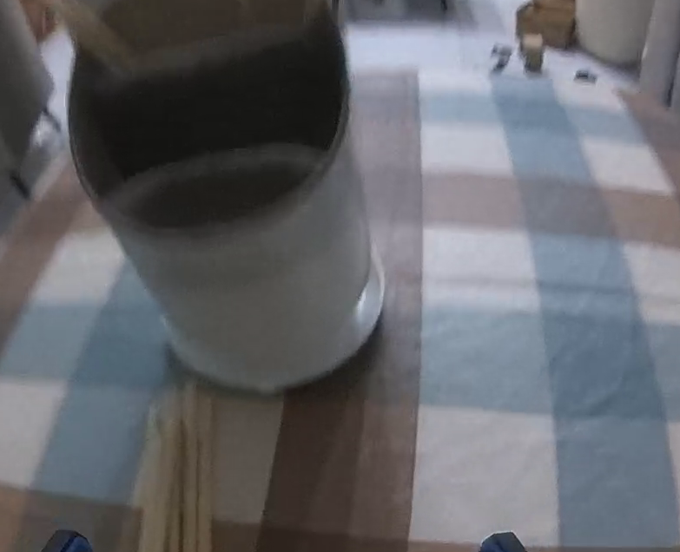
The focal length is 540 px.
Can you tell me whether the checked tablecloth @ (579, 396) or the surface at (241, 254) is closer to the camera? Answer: The surface at (241, 254).
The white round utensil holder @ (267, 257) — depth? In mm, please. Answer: About 188 mm.
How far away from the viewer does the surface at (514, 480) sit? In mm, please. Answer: About 211 mm.
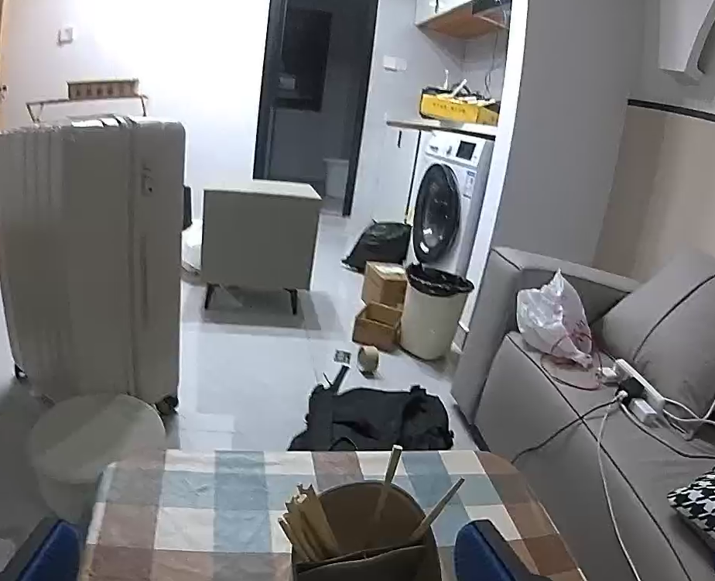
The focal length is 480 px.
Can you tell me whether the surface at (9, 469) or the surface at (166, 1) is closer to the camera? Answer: The surface at (9, 469).
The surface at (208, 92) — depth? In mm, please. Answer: About 2521 mm.
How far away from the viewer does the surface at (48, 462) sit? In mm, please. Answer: About 663 mm.
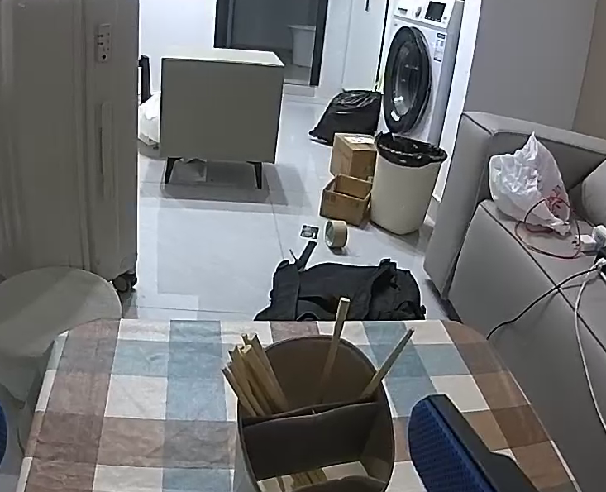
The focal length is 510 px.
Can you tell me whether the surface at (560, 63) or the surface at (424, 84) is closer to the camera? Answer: The surface at (560, 63).
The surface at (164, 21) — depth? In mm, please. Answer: About 2551 mm.
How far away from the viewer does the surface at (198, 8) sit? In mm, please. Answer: About 2572 mm.
